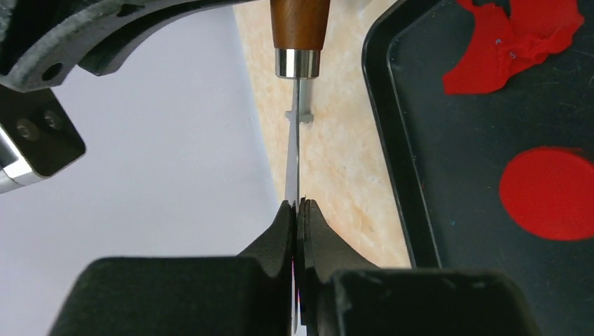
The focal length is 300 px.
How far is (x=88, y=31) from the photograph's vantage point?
92 millimetres

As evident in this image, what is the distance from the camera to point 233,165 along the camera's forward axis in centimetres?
61.8

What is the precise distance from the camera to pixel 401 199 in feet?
0.986

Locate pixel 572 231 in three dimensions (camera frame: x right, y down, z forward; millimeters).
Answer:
(179, 42, 197)

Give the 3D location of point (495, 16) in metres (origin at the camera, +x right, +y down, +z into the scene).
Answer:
(0.139, -0.109, 0.215)

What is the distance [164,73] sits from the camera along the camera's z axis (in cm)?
59.5

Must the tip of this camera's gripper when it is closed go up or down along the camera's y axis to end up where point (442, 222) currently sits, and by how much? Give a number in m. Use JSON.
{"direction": "down", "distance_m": 0.032}

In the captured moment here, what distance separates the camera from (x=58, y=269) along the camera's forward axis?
18.04 inches

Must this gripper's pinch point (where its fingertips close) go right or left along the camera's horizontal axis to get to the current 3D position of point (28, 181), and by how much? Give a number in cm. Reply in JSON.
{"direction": "left", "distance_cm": 11.3}

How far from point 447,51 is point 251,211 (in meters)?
0.463

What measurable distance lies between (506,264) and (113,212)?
0.551 m

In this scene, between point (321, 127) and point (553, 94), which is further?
point (321, 127)

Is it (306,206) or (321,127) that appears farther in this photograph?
(321,127)

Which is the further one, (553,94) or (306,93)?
(306,93)

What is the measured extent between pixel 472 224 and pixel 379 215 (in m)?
0.116

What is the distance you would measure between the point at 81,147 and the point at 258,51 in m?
0.481

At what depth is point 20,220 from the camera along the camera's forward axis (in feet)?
1.478

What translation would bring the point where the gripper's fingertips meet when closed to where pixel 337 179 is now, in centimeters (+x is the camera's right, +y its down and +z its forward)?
(5.1, -0.3, 27.7)

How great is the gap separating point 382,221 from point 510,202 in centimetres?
15.0

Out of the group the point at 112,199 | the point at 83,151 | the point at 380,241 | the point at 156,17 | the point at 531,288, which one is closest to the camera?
the point at 156,17

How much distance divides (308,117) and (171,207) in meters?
0.303

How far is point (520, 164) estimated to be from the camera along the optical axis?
21.7 centimetres

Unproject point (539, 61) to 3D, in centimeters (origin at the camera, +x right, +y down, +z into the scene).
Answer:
(15.7, -7.1, 19.8)

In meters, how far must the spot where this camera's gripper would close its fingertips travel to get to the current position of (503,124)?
0.179

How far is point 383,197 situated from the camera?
13.88 inches

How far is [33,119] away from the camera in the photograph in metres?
0.132

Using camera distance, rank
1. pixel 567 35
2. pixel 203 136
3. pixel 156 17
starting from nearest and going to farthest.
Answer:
1. pixel 156 17
2. pixel 567 35
3. pixel 203 136
